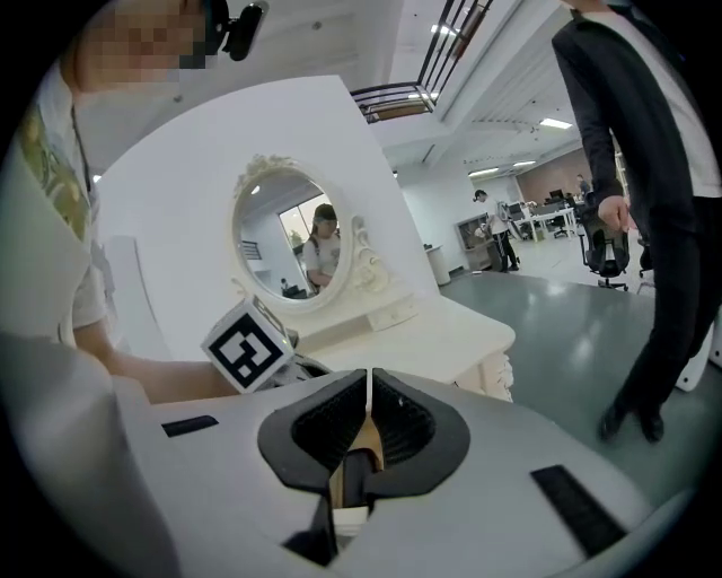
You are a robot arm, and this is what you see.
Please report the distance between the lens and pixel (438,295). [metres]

0.665 metres

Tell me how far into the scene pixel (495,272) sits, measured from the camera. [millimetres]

2762 millimetres

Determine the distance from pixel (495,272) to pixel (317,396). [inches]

144.4 inches

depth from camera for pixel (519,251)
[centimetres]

328.6 centimetres

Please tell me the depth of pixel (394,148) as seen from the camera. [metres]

2.165 metres

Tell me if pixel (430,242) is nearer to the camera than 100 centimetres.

no

